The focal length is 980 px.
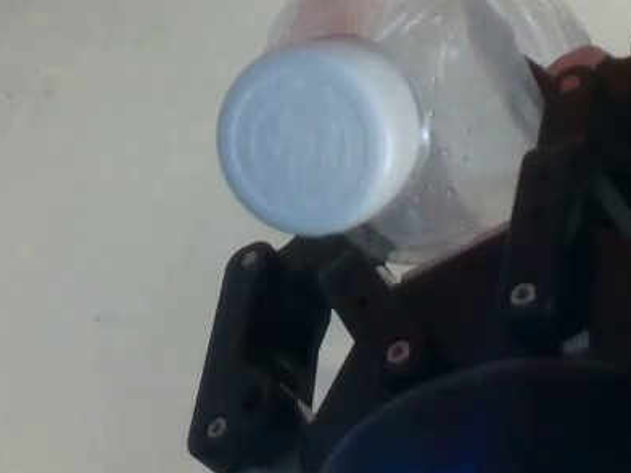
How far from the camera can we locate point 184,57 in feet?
1.526

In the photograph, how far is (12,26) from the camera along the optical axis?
0.413 m

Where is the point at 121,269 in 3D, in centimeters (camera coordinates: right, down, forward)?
(-10.5, 1.8, 53.5)

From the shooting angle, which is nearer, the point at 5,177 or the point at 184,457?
the point at 5,177

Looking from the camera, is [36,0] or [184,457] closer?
[36,0]

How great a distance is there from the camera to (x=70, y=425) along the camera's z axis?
60.0 cm

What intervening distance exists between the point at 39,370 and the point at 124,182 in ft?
0.433

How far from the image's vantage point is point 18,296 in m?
0.511

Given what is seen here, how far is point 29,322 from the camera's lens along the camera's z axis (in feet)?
1.731

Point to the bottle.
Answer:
(477, 92)

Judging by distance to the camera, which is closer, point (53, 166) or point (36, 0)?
point (36, 0)

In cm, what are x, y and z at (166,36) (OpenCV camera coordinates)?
(-6.8, -9.2, 45.2)

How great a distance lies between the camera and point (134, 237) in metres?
0.524

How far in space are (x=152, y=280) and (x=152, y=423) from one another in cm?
13.0

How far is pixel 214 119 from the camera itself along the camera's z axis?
499 mm

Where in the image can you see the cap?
(319, 137)

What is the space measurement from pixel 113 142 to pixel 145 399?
207mm

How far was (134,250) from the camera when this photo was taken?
1.739 feet

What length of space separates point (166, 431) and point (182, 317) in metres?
0.106
